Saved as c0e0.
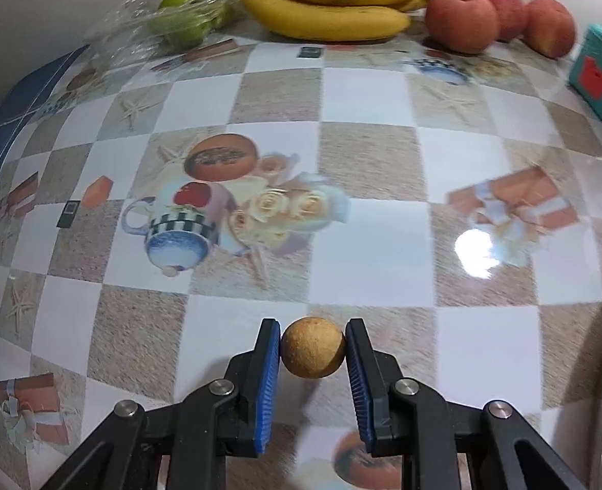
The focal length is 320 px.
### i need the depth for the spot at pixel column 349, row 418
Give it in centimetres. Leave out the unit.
13.2

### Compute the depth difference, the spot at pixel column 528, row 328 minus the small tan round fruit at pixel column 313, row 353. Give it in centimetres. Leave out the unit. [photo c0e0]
2.8

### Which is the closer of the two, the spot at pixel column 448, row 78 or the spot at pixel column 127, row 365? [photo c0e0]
spot at pixel column 127, row 365

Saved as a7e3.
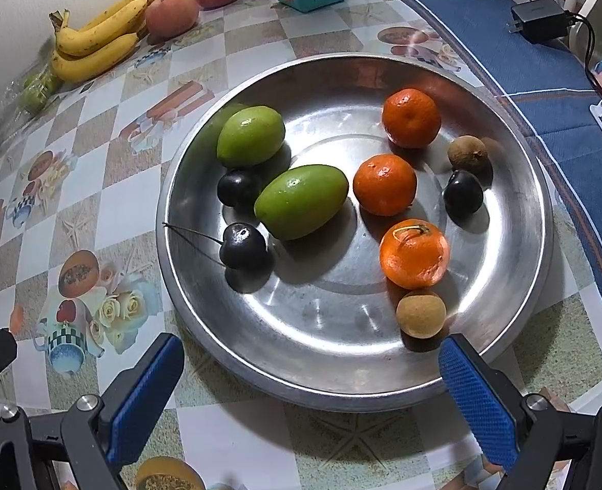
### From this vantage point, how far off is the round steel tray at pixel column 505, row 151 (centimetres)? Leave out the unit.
16.6

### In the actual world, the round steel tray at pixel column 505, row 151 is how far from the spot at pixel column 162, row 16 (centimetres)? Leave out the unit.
40.5

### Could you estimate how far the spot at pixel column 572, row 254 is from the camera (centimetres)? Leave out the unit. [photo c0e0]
14.7

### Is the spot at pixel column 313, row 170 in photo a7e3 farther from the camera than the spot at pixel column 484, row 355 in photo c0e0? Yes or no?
Yes.

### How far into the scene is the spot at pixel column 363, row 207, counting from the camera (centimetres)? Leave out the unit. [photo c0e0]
17.5

